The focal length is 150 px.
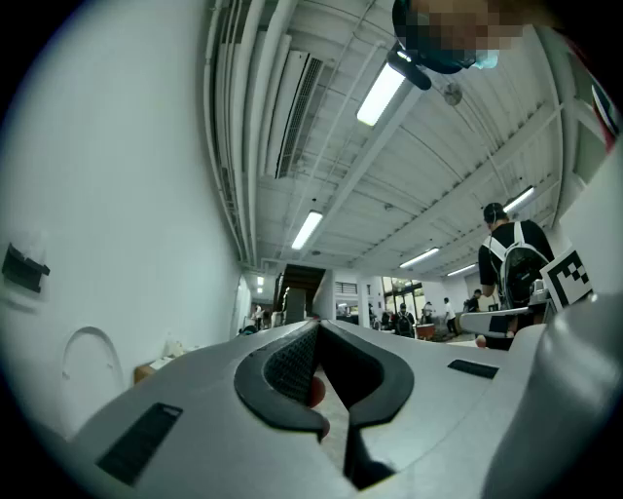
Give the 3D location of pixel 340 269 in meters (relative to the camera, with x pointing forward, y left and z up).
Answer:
(4.162, -0.713, -0.606)

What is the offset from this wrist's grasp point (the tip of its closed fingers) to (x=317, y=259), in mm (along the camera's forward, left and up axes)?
(3925, -58, -259)

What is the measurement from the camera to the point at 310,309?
4792mm

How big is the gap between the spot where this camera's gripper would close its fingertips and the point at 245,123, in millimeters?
1558

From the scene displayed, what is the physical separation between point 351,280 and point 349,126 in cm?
402.9

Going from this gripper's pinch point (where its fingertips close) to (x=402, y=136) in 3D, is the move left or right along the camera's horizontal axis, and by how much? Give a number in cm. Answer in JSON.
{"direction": "right", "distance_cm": 94.3}

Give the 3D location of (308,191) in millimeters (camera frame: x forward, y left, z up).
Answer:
(2042, 106, 824)

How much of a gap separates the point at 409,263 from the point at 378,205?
86.83 inches

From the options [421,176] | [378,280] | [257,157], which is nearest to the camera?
[257,157]

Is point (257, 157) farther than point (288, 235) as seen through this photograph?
No

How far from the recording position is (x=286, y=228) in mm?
2877

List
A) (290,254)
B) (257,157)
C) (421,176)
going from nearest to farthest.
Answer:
(257,157)
(421,176)
(290,254)

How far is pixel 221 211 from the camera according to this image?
197.6 cm

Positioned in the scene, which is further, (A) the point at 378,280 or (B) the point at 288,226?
(A) the point at 378,280

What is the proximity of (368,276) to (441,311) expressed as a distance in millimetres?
3182

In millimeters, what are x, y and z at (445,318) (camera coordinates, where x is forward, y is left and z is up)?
(3859, -4544, -2446)

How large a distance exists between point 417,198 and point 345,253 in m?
2.149

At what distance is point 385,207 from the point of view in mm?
2257

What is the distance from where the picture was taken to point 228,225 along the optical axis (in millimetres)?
2397

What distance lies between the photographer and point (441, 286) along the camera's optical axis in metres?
4.354

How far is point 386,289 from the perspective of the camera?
15.008 ft

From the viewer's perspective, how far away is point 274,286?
4421 millimetres

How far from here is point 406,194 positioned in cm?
197.8

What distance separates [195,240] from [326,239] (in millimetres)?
2411

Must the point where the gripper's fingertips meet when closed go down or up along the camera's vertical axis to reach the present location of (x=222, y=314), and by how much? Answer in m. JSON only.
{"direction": "down", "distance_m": 1.262}

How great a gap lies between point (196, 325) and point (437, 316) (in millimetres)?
6594

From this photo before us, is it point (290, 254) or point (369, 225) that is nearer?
point (369, 225)
